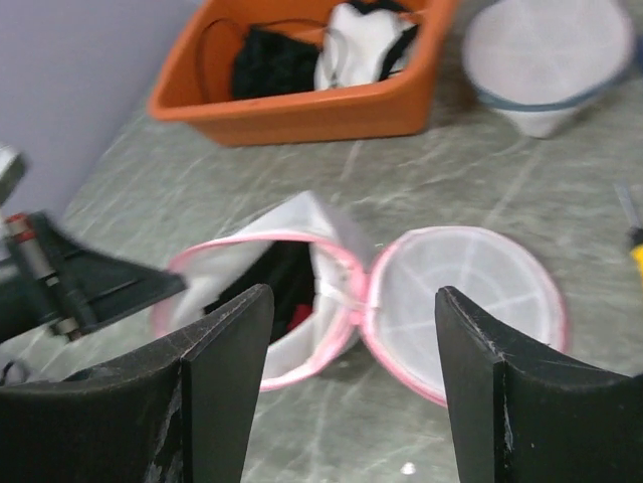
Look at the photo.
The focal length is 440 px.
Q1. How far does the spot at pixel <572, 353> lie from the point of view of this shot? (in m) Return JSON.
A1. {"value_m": 0.32}

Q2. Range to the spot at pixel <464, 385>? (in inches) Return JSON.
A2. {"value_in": 4}

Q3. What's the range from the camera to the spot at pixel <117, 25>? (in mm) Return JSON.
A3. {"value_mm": 817}

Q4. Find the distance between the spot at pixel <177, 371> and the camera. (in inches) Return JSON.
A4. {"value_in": 3}

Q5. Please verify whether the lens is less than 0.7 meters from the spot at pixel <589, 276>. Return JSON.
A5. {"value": true}

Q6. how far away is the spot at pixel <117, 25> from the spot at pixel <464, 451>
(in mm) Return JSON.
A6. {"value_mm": 927}

